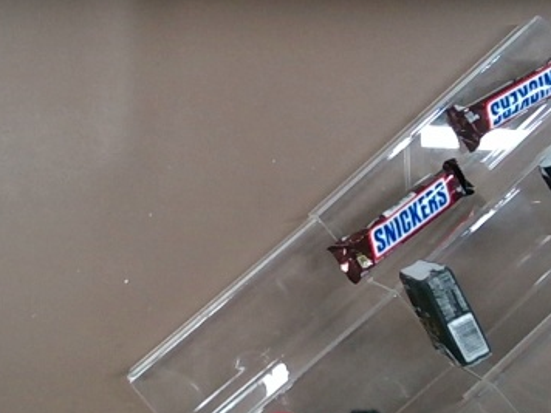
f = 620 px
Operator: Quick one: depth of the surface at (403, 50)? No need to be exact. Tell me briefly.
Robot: About 0.63 meters from the camera.
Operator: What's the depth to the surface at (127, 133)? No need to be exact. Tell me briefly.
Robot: Approximately 0.58 meters.
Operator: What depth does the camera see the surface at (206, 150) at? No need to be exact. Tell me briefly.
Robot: Around 0.59 meters.
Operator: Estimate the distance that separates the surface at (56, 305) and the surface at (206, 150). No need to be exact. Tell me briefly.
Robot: That's roughly 0.21 meters.
